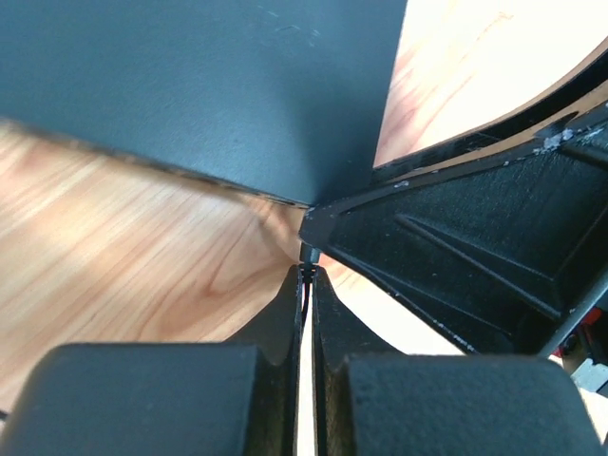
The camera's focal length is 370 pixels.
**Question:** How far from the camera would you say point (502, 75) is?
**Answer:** Point (502, 75) sits about 21.6 centimetres away.

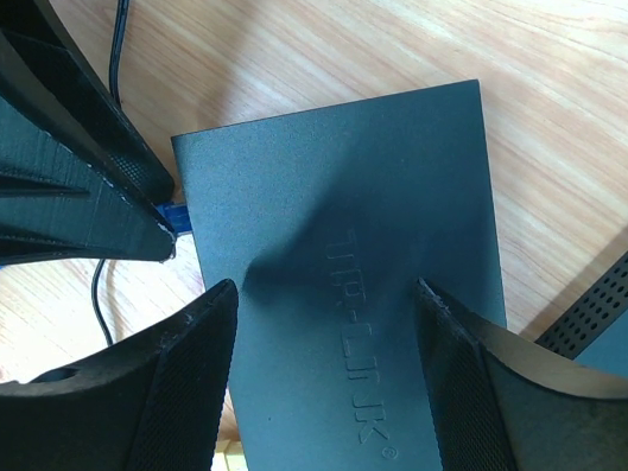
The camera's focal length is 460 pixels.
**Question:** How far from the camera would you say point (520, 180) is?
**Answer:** Point (520, 180) sits about 16.2 centimetres away.

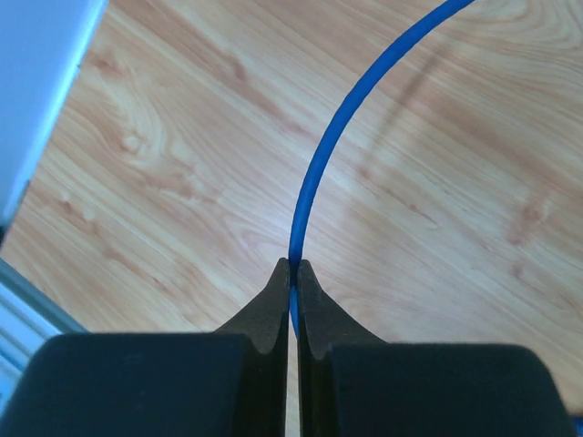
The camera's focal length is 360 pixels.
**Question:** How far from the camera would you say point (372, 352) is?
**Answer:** Point (372, 352) sits about 3.3 centimetres away.

